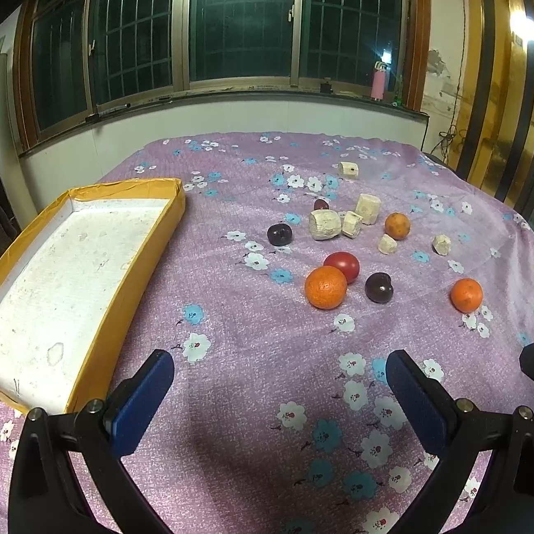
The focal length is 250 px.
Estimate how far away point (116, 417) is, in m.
0.057
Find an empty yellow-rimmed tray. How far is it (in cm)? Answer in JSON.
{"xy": [143, 263], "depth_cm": 19.4}
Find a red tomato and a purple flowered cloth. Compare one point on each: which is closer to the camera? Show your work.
Red tomato: at (344, 265), depth ≈ 21.1 cm
Purple flowered cloth: at (241, 329), depth ≈ 18.6 cm
Compare the depths: 18.6 < 21.1
Answer: purple flowered cloth
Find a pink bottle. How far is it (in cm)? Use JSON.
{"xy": [378, 80], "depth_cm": 92.8}
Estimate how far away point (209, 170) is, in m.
0.412
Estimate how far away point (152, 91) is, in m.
1.006
